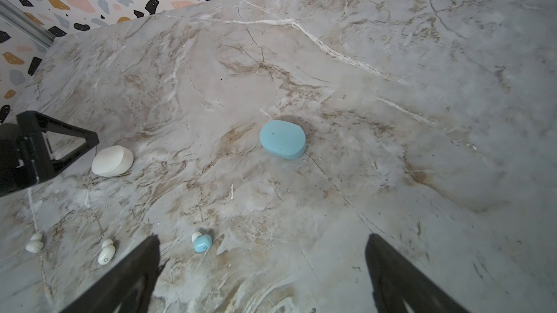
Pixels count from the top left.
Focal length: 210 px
<question>to get to the white earbud near (x=108, y=249), which way does the gripper go and how far on each axis
A. right 8 inches / up 7 inches / forward 5 inches
B. left 8 inches / down 7 inches / forward 5 inches
C. right 8 inches / down 7 inches / forward 5 inches
D. left 8 inches / up 7 inches / forward 5 inches</question>
<answer>B</answer>
